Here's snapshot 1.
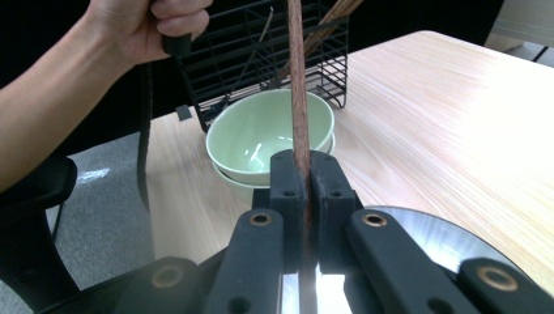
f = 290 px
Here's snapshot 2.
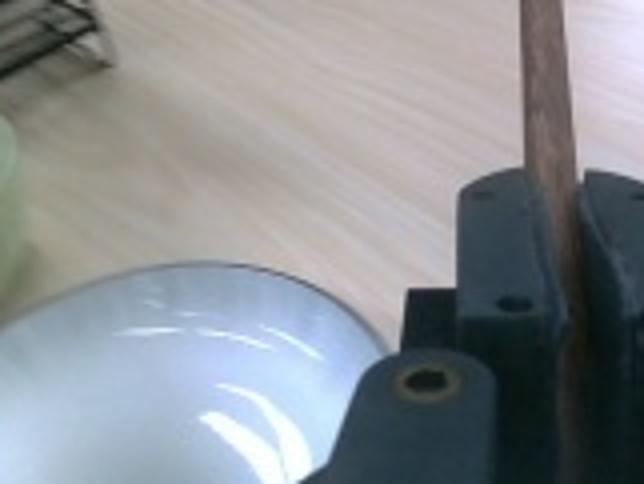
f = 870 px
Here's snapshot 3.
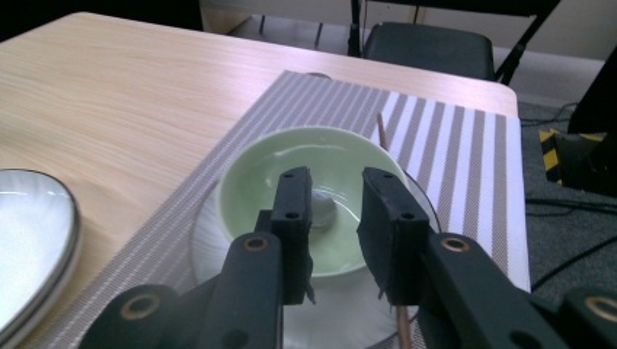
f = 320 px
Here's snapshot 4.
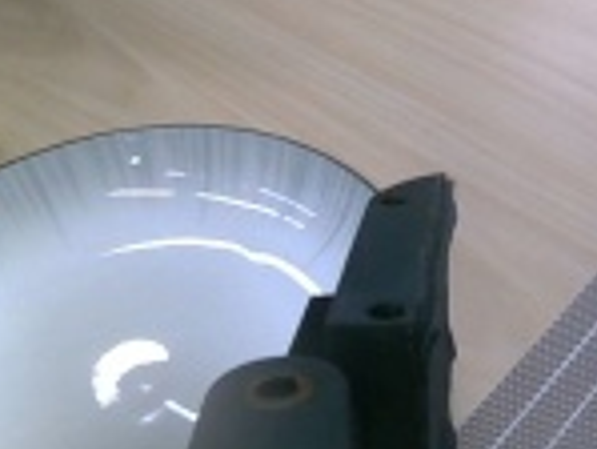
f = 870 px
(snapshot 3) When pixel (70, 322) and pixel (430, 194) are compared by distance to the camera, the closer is pixel (70, 322).
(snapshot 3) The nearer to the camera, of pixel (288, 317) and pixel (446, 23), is pixel (288, 317).
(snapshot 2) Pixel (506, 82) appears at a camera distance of 442 mm.
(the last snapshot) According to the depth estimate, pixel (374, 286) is 83 mm from the camera.
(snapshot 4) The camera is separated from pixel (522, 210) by 315 mm.
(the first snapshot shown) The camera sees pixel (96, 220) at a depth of 1200 mm.
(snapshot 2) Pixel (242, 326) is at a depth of 333 mm.
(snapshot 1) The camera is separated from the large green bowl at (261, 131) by 324 mm.
